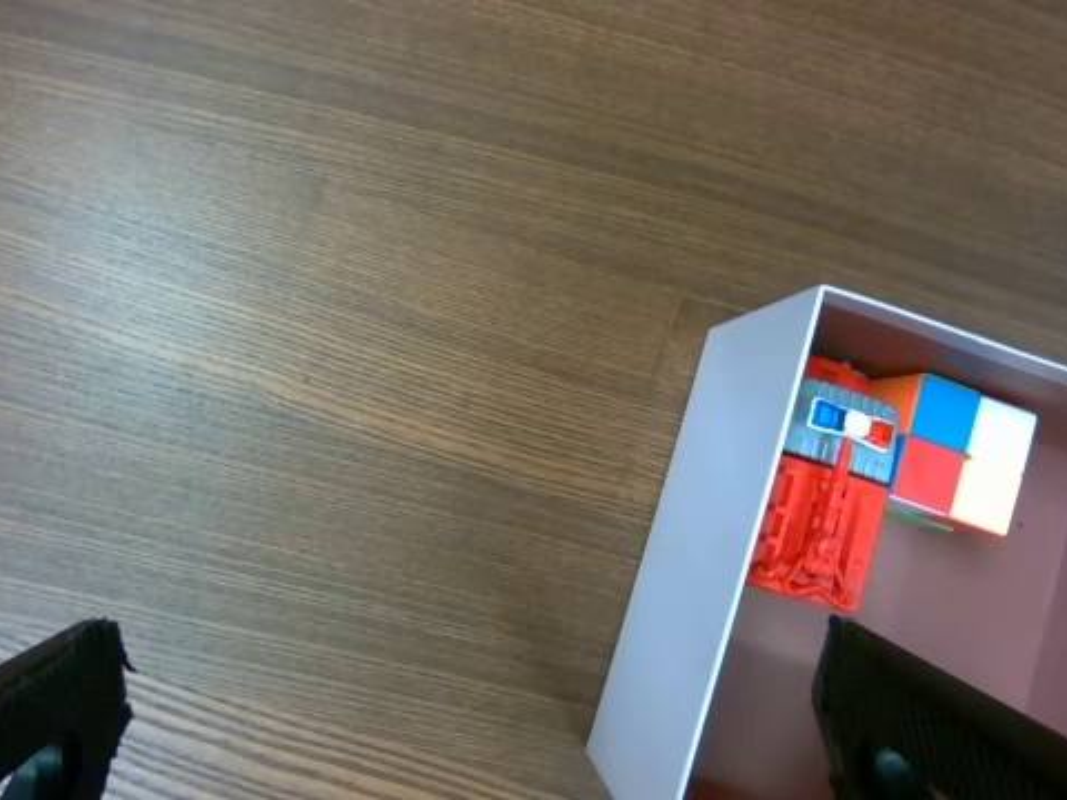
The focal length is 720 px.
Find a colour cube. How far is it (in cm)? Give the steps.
Location: (965, 434)
Edge pixels: (923, 513), (960, 387)
Size in pixels = √((960 - 923)² + (513 - 387)²) = 131 px
Actual size ≈ 5.0 cm
Distance = focal length · actual size / size in pixels = 720 · 5.0 / 131 = 27.5 cm
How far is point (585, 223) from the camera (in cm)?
32.0
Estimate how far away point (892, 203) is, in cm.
33.1
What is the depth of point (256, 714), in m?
0.295
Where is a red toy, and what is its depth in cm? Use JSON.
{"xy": [816, 543], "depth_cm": 24.6}
